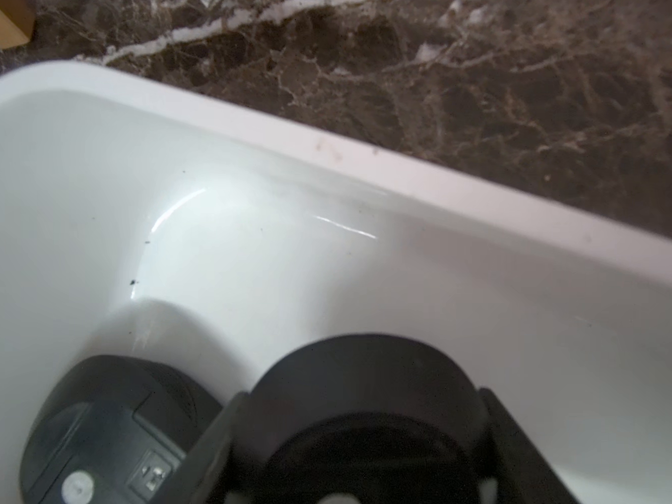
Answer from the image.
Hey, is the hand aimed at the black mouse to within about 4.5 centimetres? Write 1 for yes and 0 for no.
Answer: 0
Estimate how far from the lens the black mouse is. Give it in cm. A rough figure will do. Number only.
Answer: 11
